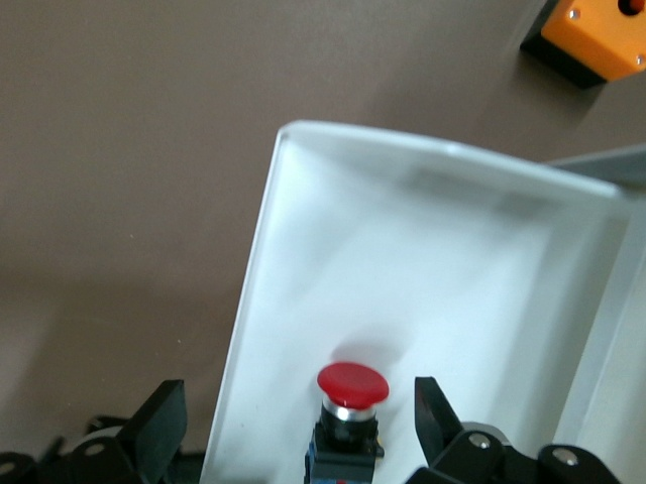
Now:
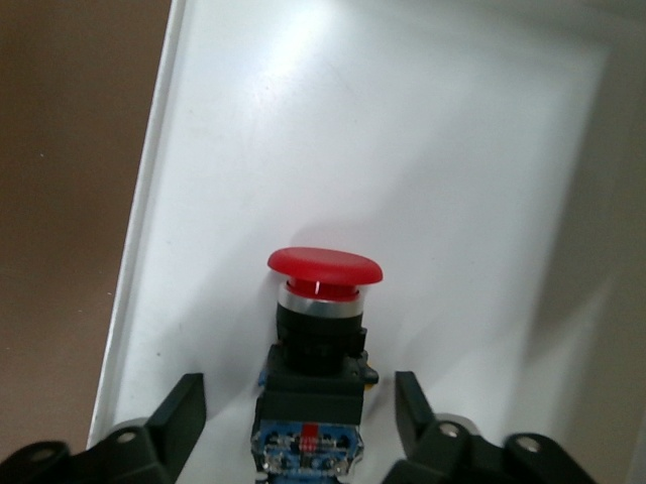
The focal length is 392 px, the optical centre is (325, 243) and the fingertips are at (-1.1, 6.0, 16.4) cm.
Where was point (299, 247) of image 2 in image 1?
[336, 364]
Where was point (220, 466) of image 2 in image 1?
out of view
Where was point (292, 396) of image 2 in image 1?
[331, 465]
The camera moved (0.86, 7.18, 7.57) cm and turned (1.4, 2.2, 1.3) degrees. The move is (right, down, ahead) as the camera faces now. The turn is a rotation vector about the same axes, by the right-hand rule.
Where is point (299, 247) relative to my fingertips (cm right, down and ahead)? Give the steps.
In image 1: (336, 364)
Lens distortion: small
Corrected for the turn = (336, 364) rotated by (-1.4, -2.2, -1.3) degrees = (324, 374)
Parallax in y = 374 − 247 = 127 px
Pixels from centre = 374 − 243 = 131 px
Depth = (focal length × move down − pixels from centre × move ahead) ÷ parallax = (392 × 7.18 − 131 × 7.57) ÷ 127 = (2814.56 − 991.67) ÷ 127 = 1822.89 ÷ 127 = 14.4 cm
Right of the camera = (x − centre x) × depth ÷ focal length = (299 − 325) × 14.4 ÷ 392 = -1.0 cm
Down from the camera = (y − centre y) × depth ÷ focal length = (247 − 243) × 14.4 ÷ 392 = 0.1 cm
From the fingertips = (right, down, depth) − fingertips = (-1.0, 0.1, 14.4) − (-1.1, 6.0, 16.4) = (0.1, -5.9, -2.0) cm
Between the fingers? no
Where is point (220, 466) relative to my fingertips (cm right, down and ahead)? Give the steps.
In image 1: out of view, so can't triangulate
Depth ≈ 15.7 cm
Right of the camera = (x − centre x) × depth ÷ focal length = (220 − 325) × 15.7 ÷ 392 = -4.2 cm
Down from the camera = (y − centre y) × depth ÷ focal length = (466 − 243) × 15.7 ÷ 392 = 8.9 cm
From the fingertips = (right, down, depth) − fingertips = (-4.2, 8.9, 15.7) − (-1.1, 6.0, 16.4) = (-3.1, 2.9, -0.7) cm
Between the fingers? no
